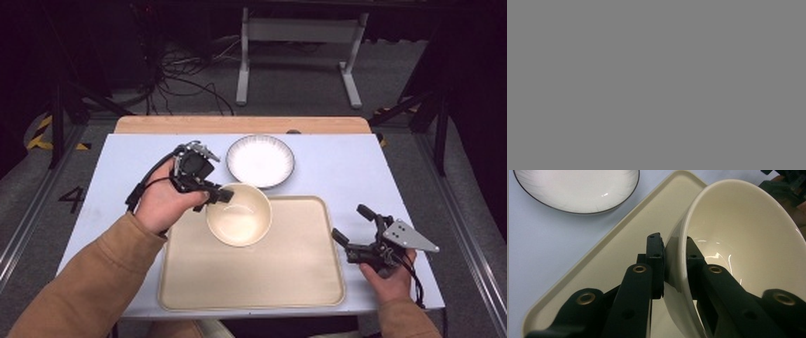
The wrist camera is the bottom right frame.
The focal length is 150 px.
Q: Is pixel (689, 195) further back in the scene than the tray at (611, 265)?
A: yes
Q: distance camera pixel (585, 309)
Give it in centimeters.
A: around 5.4 centimeters
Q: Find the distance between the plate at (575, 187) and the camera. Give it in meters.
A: around 0.256 meters
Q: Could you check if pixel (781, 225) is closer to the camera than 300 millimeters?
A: yes
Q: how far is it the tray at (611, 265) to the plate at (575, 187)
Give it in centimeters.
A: around 14.9 centimeters
